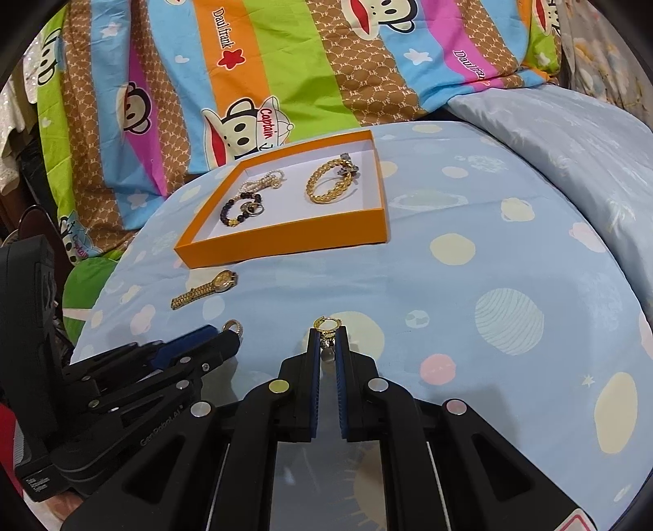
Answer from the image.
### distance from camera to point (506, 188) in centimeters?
Approximately 20.4cm.

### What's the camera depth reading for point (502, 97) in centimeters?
Approximately 31.9cm.

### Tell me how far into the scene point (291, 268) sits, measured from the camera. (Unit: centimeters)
Approximately 20.6cm.

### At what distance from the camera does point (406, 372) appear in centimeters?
Approximately 12.7cm.

